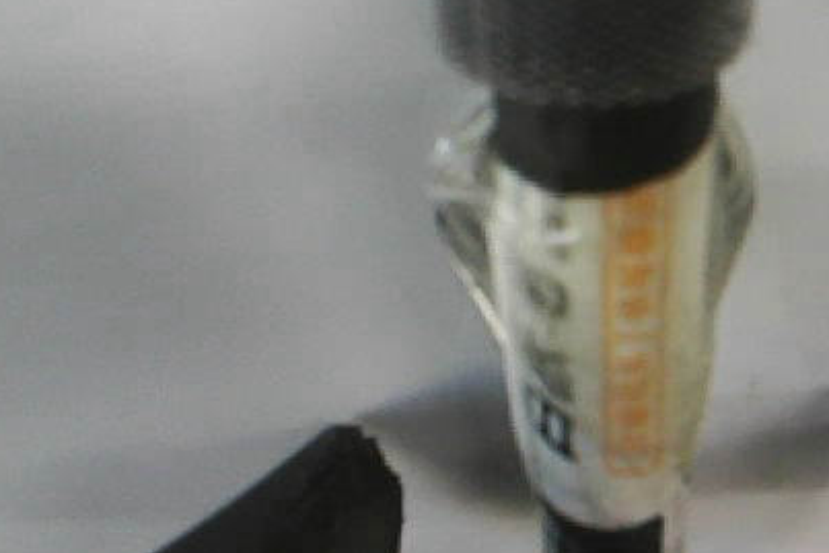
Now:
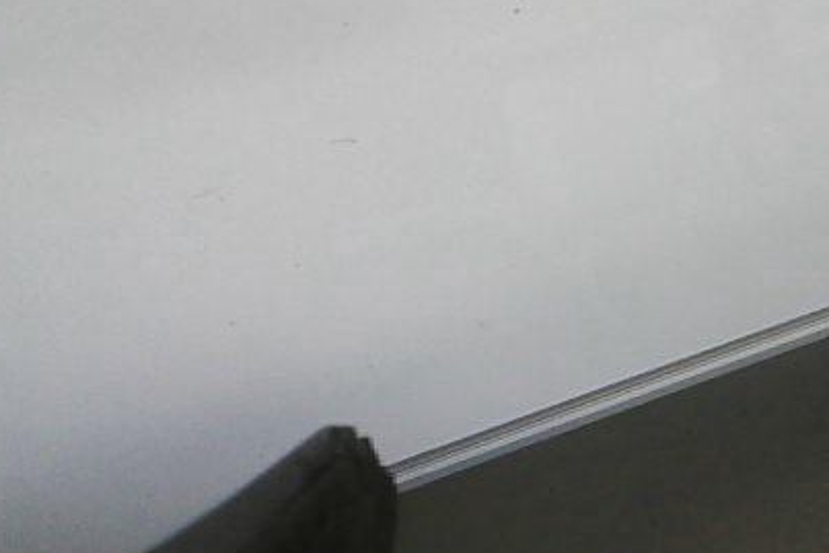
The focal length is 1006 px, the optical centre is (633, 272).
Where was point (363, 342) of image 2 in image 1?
out of view
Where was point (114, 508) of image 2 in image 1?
out of view
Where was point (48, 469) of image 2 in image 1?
out of view
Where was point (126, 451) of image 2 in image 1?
out of view
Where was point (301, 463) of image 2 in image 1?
on the gripper
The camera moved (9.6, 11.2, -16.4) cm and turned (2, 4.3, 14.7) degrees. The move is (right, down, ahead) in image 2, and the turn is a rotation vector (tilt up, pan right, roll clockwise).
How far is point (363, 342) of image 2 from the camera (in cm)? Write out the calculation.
Match in image 1: out of view, so can't triangulate
Depth: about 38.4 cm
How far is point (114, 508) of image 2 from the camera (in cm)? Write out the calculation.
Match in image 1: out of view, so can't triangulate
Depth: about 39.7 cm
